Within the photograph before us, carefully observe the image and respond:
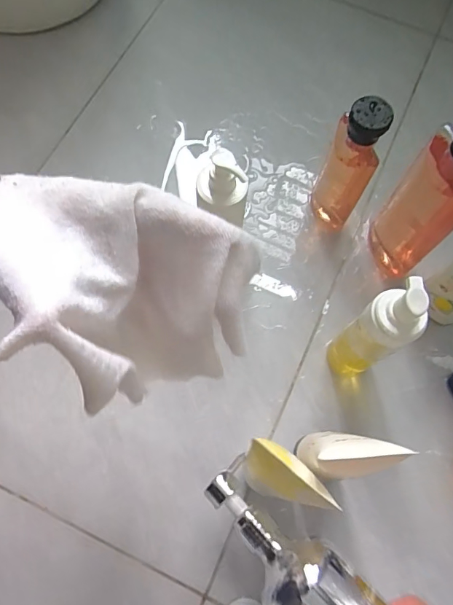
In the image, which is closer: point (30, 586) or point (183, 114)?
point (30, 586)

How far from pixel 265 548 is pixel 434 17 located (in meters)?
0.744

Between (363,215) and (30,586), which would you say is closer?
(30,586)

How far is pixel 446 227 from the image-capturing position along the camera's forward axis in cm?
42.2

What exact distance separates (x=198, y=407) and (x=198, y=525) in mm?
114

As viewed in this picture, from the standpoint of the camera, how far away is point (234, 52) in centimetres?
63.5

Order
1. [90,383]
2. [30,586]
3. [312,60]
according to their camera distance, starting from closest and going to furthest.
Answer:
[90,383]
[30,586]
[312,60]

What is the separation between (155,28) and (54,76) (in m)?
0.165

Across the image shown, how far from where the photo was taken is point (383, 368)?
1.583 feet

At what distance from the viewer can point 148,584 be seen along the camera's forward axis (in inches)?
16.55

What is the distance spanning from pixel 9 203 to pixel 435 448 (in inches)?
18.02

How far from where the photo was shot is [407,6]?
0.665 metres

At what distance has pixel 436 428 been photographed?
472mm

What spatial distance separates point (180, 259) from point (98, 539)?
33.4 cm

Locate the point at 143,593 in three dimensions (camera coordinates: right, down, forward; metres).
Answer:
(-0.080, 0.278, 0.418)

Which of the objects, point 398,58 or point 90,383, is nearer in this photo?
point 90,383

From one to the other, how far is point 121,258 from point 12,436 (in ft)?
1.088

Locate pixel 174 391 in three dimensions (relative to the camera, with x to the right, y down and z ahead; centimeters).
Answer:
(-5.6, 9.5, 47.2)

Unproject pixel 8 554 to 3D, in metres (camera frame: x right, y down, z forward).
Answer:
(-0.211, 0.244, 0.424)

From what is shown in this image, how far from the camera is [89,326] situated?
0.213 meters

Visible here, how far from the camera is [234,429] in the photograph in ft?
1.529

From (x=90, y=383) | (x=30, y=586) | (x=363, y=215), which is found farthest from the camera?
(x=363, y=215)

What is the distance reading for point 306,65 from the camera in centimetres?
61.6
